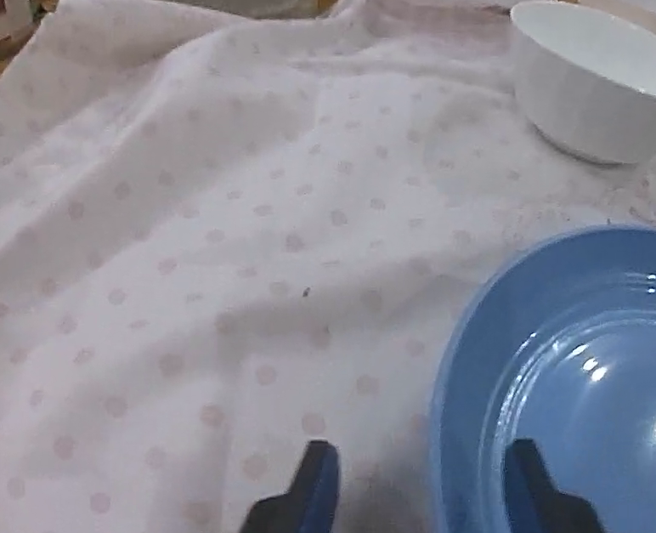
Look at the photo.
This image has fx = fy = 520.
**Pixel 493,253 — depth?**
195 mm

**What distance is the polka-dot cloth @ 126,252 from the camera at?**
197 mm

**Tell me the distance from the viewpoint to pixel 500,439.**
140 mm

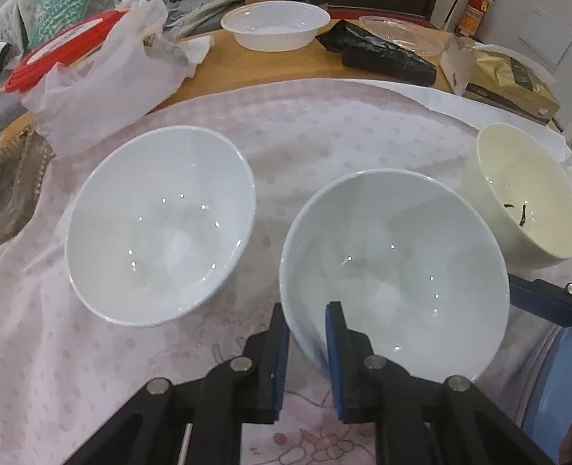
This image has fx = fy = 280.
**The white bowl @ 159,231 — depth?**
190 mm

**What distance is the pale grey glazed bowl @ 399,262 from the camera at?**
163 mm

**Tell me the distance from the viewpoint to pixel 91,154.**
224 mm

